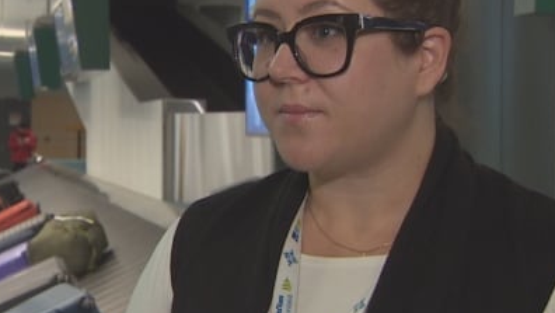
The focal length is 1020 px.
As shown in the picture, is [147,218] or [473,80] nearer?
[473,80]

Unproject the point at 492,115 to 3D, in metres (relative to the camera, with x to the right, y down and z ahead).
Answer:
(1.03, -0.20, 4.97)

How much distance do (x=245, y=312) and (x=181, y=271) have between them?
12 cm

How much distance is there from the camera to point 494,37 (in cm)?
490

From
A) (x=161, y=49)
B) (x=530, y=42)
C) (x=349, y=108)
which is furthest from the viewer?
(x=161, y=49)

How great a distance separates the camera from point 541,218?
122 cm

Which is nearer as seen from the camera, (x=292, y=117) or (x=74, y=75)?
(x=292, y=117)

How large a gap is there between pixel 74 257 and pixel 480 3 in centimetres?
350

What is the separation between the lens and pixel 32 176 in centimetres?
1789

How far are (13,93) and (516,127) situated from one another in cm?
3231

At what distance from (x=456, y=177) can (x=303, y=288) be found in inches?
9.5

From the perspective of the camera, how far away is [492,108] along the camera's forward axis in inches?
195

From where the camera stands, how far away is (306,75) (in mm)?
1262

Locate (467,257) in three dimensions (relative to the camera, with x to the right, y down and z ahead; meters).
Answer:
(0.22, 0.12, 1.22)

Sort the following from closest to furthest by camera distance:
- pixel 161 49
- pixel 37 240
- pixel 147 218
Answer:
pixel 37 240, pixel 147 218, pixel 161 49

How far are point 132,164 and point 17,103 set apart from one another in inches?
865

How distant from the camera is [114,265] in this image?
23.4 ft

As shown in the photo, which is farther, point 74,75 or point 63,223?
point 74,75

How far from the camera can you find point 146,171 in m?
12.7

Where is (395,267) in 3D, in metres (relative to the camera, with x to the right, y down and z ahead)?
(0.14, 0.13, 1.24)

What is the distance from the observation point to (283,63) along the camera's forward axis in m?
1.27

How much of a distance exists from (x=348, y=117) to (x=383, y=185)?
0.41 feet

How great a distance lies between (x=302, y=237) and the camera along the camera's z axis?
4.53 feet
